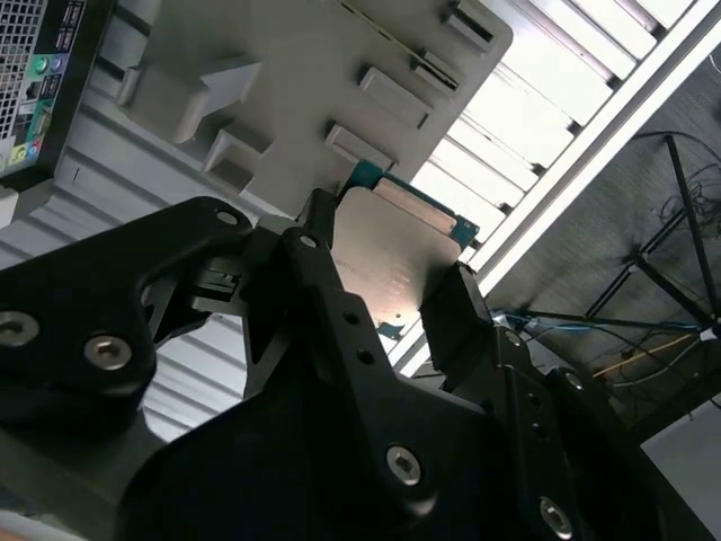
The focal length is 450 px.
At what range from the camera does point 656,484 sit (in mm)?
86

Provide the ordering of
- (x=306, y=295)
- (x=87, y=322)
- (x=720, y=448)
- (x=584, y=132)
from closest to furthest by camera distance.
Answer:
(x=87, y=322)
(x=306, y=295)
(x=584, y=132)
(x=720, y=448)

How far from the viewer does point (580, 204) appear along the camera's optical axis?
1.214m

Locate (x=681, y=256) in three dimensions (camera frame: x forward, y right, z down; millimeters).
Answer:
(1285, 939, -34)

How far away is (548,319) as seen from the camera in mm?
1316

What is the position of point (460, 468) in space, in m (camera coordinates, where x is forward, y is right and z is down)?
(0.073, 0.017, 0.033)

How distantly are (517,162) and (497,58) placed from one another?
83 millimetres

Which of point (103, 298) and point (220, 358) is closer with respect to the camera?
point (103, 298)

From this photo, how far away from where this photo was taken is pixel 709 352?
4.717ft

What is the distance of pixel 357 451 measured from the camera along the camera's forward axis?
0.061 m

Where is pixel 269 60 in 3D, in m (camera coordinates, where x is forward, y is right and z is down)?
(0.318, -0.064, -0.149)

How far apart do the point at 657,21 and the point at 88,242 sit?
1.259ft

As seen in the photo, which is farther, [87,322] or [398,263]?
[398,263]

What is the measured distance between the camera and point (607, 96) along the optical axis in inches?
13.03

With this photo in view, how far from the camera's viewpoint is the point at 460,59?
0.314 m

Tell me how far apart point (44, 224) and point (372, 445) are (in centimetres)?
43.6

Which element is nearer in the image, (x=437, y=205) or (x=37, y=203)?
(x=437, y=205)

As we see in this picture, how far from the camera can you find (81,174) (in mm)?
367

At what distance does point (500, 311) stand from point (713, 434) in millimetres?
590

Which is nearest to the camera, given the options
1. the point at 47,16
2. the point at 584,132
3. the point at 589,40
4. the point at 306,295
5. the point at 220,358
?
the point at 306,295

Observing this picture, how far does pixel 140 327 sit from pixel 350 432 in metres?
0.035

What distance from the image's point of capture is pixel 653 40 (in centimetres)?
31.4

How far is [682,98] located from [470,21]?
3.625ft
